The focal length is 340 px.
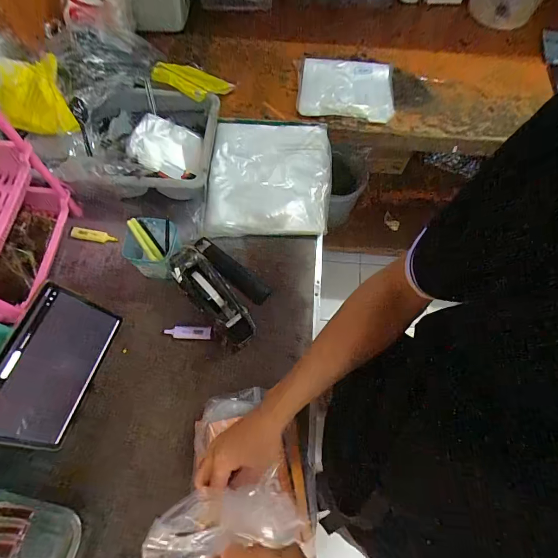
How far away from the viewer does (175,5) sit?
950mm

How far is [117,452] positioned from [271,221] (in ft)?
1.752

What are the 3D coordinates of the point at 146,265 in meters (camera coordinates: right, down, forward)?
(-0.263, -0.026, 0.675)

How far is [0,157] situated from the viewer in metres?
0.633

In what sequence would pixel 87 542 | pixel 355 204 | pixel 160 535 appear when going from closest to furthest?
pixel 160 535 → pixel 87 542 → pixel 355 204

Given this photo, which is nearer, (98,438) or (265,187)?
(98,438)

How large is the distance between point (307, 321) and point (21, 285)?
57.6 centimetres

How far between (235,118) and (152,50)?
0.899 ft

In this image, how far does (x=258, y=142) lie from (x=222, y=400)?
0.616 metres

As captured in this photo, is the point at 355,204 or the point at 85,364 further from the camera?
the point at 355,204

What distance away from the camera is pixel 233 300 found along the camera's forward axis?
668mm

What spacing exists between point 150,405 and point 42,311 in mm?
253

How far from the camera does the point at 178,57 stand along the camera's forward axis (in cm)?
114.1

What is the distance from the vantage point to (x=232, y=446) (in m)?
0.442

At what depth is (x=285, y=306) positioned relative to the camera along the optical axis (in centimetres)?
71.1

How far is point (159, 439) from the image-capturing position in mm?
616

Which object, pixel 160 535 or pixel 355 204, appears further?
pixel 355 204

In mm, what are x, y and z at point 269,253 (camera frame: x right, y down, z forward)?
(-21, -56, 760)

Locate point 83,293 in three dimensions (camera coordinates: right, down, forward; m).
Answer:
(-0.402, 0.029, 0.700)

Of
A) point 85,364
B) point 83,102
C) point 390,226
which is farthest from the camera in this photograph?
point 390,226

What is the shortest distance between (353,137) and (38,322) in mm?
848

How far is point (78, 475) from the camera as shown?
57.6cm

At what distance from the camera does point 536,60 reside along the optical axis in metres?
0.953
